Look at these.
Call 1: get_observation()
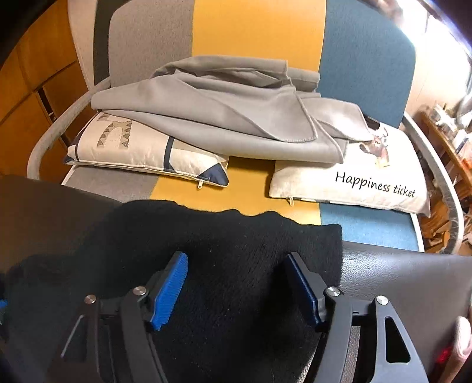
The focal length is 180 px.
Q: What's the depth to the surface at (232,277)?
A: About 11.4 centimetres
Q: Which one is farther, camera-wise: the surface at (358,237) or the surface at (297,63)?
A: The surface at (297,63)
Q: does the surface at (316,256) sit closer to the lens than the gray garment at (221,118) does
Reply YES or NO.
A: YES
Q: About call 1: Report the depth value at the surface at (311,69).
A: About 37.5 centimetres
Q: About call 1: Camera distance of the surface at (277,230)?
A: About 13.4 centimetres
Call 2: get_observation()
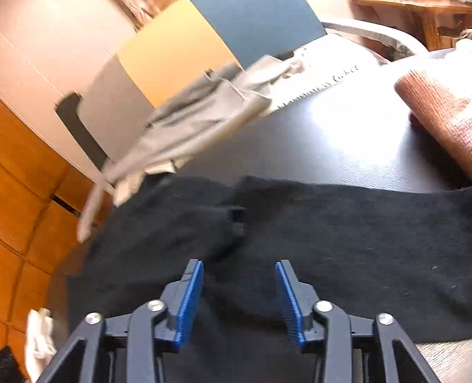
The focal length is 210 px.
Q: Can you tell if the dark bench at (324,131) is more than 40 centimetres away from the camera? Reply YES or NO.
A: NO
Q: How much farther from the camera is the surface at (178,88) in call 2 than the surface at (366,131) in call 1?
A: 44.4 centimetres
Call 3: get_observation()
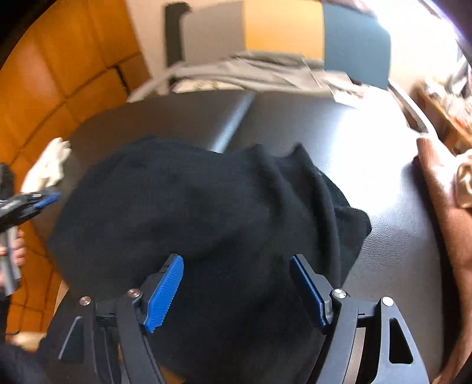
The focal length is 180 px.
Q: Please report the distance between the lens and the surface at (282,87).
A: About 53.5 centimetres
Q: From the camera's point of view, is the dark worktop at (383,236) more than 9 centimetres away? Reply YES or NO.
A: YES
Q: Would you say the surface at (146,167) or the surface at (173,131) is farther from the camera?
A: The surface at (173,131)
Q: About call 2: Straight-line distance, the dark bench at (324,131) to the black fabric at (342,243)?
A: About 14.8 centimetres
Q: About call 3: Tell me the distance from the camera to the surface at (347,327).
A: About 4.8 centimetres
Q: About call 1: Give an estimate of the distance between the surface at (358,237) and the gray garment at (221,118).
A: About 37.6 centimetres
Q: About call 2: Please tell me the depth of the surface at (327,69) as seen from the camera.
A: About 49.4 centimetres
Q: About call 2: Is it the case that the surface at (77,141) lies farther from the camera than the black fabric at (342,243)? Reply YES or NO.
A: YES
